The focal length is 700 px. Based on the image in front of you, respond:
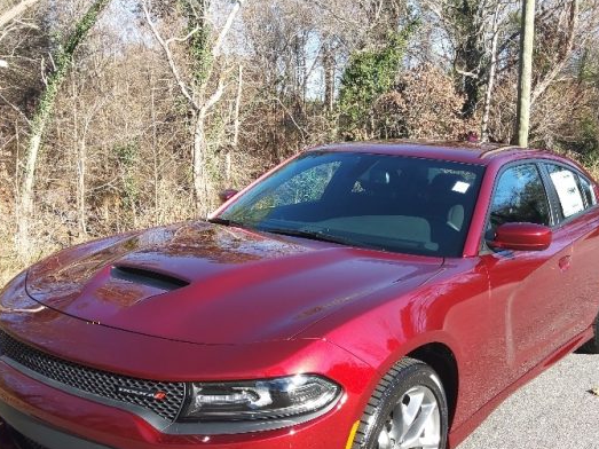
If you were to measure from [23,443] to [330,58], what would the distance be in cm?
2762

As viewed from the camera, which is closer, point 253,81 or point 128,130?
point 128,130

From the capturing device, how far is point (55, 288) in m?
3.05

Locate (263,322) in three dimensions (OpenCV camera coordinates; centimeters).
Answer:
(-13, 36, 257)

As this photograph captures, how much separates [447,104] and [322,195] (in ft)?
55.2

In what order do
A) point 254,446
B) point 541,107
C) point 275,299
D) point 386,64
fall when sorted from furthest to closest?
point 541,107
point 386,64
point 275,299
point 254,446

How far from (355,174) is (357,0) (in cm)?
2106

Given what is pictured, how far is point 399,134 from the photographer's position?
2109cm

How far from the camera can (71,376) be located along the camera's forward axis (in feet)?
8.30

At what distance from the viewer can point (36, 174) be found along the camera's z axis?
78.2 feet

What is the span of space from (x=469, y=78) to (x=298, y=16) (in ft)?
25.6

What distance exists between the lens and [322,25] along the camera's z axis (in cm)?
2626

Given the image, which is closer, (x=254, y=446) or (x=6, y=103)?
(x=254, y=446)

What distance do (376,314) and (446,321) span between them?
1.54ft

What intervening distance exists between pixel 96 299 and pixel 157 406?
646mm

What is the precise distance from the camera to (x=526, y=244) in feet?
11.3

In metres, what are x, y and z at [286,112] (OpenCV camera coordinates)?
(-0.50, -4.49, 28.59)

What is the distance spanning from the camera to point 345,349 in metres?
2.51

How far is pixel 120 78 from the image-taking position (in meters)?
25.9

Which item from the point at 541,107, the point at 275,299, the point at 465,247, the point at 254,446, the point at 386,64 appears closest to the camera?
the point at 254,446

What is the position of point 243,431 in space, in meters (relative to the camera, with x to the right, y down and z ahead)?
(-0.19, 0.69, 2.31)

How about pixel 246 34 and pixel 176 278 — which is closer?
pixel 176 278

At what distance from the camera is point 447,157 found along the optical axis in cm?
407
